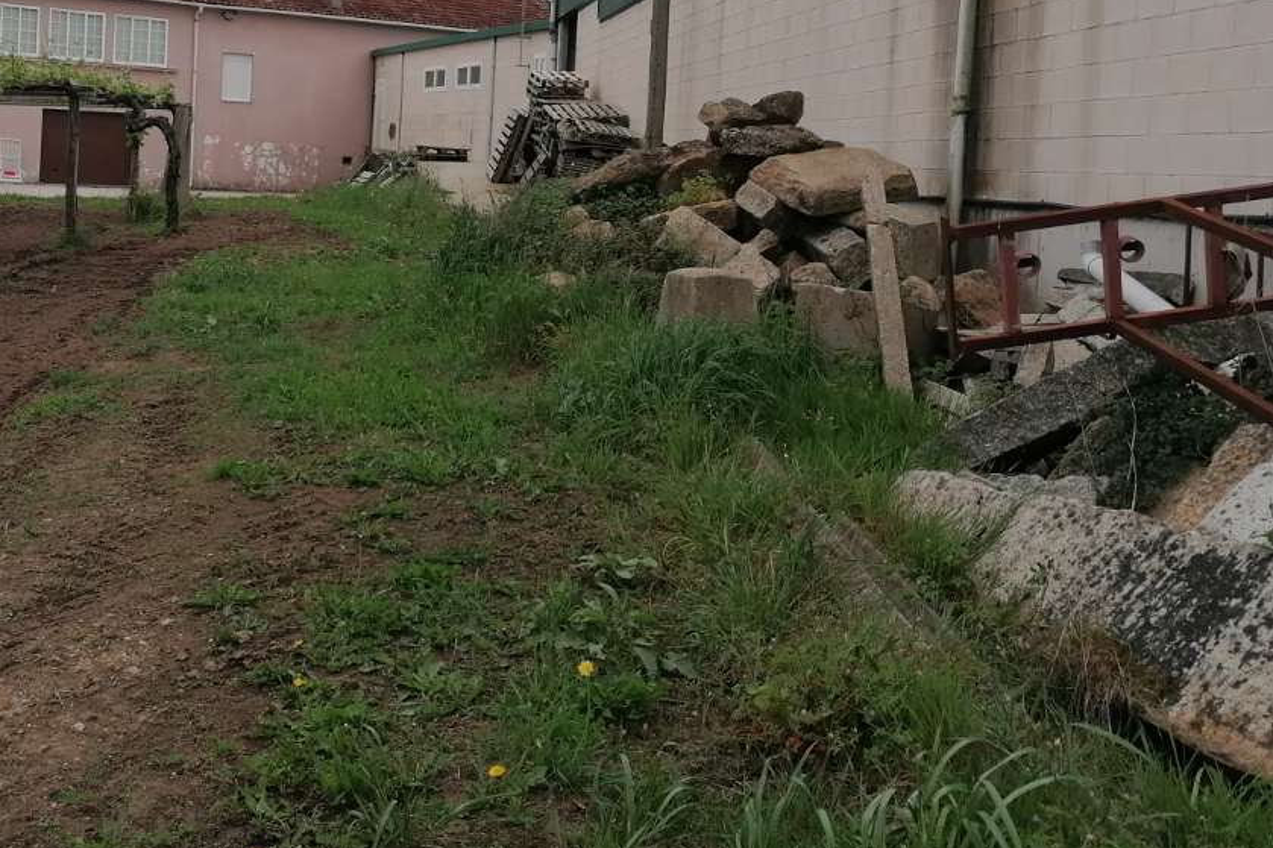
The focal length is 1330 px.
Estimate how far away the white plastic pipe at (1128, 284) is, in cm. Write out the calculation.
Endpoints: (1087, 253), (1165, 313)
Actual size: about 39.7 cm
Size in the image = sqrt((1165 - 1087)^2 + (313 - 253)^2) = 98 px
Depth = focal length * actual size / size in the image = 1330 * 39.7 / 98 = 538.8 cm
